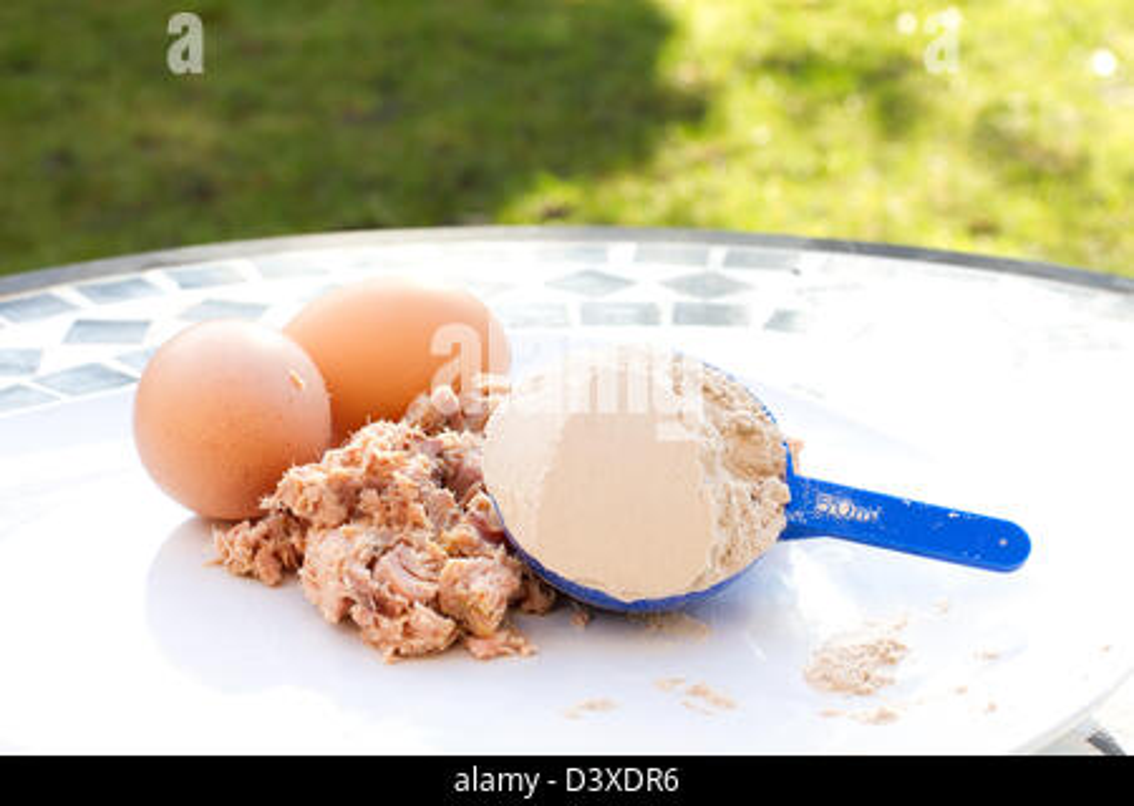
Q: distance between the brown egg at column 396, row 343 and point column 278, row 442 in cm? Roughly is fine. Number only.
5

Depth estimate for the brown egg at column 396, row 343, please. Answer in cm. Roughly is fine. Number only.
53

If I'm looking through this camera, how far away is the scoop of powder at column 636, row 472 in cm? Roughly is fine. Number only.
46

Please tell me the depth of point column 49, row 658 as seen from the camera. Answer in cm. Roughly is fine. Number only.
45

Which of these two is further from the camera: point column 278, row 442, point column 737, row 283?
point column 737, row 283

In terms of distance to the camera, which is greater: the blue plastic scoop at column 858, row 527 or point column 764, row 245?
point column 764, row 245

